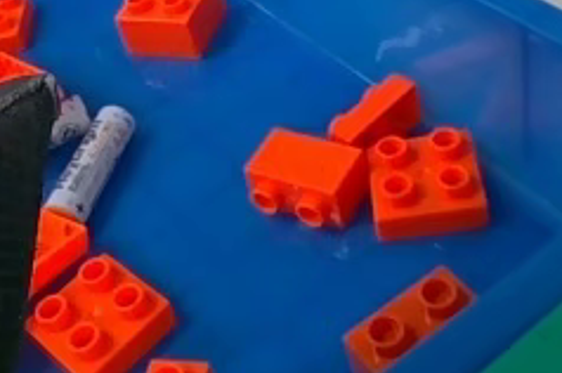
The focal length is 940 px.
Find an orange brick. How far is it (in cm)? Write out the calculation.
Pixel: (378, 341)
Edges: (351, 362), (458, 281)
Size in the image = sqrt((458 - 351)**2 + (362 - 281)**2) = 134 px
Real size ~ 3.2 cm
Depth = focal length * real size / size in the image = 940 * 3.2 / 134 = 22.4 cm
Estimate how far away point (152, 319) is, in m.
0.247
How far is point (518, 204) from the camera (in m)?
0.252
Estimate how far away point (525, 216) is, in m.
0.248
